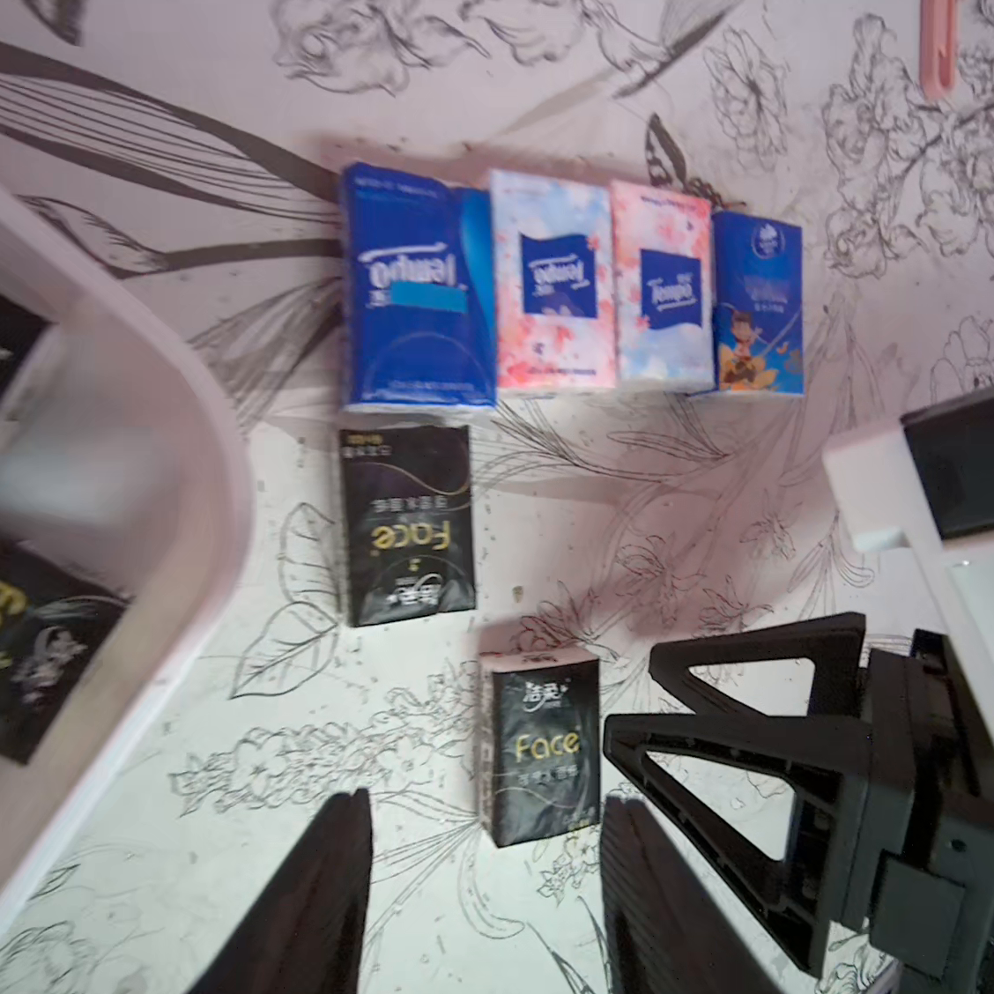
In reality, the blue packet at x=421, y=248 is 50 millimetres wide.
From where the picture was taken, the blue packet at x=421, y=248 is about 194 millimetres away.
